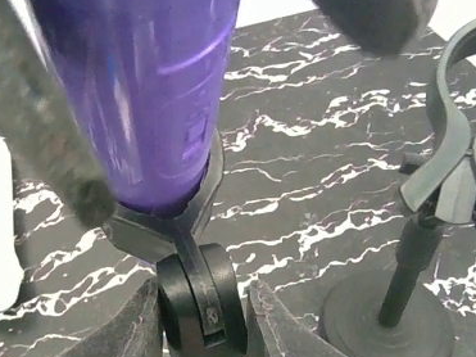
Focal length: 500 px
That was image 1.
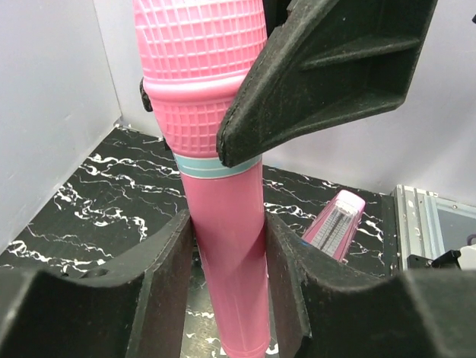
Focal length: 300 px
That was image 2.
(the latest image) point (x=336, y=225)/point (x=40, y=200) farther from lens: Point (x=40, y=200)
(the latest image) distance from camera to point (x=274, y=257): 0.112 m
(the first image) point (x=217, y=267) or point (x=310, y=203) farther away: Point (x=310, y=203)
